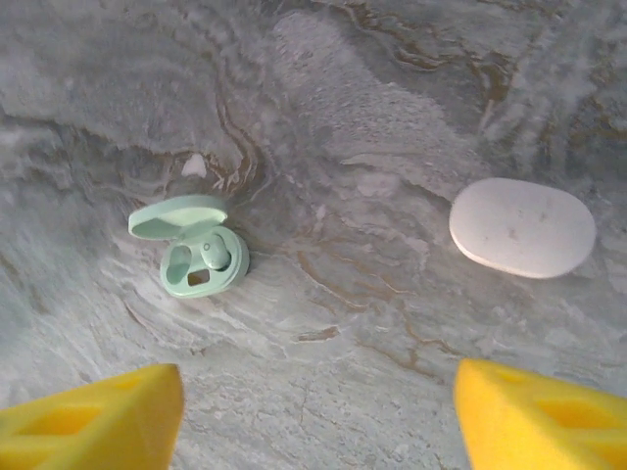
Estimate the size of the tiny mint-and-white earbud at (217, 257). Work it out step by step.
Real size: about 2.0 cm
Opposite edges: (208, 239), (222, 268)
Apparent size = sqrt((222 - 208)^2 + (268 - 239)^2) = 32 px
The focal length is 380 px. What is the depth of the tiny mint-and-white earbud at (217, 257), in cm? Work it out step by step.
Depth = focal length * real size / apparent size = 380 * 2.0 / 32 = 23.8 cm
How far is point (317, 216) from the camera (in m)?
0.23
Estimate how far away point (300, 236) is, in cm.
23.3
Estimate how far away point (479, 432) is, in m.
0.08
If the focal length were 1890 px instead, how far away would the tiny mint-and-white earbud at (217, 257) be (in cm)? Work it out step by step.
Depth = focal length * real size / apparent size = 1890 * 2.0 / 32 = 118.1 cm
